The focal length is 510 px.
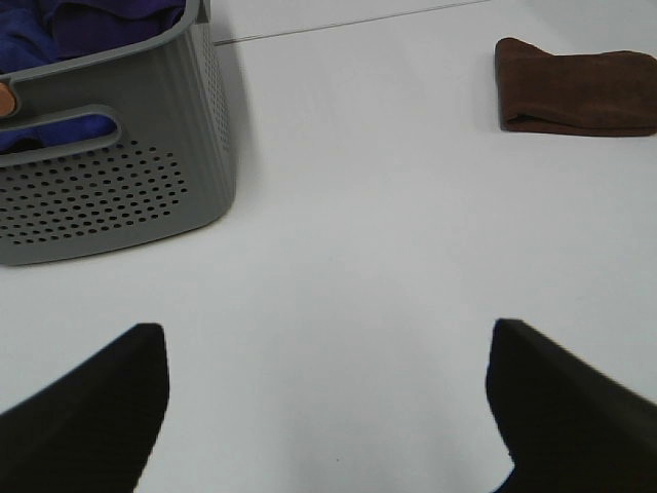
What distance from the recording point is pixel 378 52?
65.6 centimetres

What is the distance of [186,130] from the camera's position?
0.385 m

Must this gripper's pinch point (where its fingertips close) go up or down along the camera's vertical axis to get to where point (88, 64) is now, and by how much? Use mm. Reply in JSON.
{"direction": "up", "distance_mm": 129}

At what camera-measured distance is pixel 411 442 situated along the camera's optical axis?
347mm

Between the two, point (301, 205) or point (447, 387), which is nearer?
point (447, 387)

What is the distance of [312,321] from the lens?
16.10 inches

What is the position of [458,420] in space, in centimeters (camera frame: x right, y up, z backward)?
(9.1, -13.6, -35.4)

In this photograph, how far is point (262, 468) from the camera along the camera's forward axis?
0.340 meters

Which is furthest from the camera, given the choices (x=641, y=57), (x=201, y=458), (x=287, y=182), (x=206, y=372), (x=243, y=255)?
(x=641, y=57)

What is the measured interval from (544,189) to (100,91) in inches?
15.47

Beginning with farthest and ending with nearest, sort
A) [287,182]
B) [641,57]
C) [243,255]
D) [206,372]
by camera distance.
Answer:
[641,57] > [287,182] > [243,255] > [206,372]

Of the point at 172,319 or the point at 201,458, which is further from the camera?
the point at 172,319

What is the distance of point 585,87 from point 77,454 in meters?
0.620

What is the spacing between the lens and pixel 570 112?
0.538 metres

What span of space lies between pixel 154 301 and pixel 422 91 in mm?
378

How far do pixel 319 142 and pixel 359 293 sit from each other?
0.197m

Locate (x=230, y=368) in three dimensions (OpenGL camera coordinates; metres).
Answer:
(-0.073, -0.110, -0.387)

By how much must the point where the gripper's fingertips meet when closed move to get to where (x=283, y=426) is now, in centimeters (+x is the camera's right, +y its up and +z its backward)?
(-3.0, -11.1, -23.7)

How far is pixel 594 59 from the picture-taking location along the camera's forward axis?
61.1 centimetres

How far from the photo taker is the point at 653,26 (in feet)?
2.170

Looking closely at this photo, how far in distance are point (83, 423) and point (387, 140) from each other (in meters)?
0.492

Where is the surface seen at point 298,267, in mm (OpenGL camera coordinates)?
(-25, -38, -445)

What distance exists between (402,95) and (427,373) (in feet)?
1.122

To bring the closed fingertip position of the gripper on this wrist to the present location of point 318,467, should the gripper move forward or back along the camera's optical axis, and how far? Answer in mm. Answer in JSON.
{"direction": "forward", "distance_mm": 218}

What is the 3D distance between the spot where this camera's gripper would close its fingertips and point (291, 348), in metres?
0.284

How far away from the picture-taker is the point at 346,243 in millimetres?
459
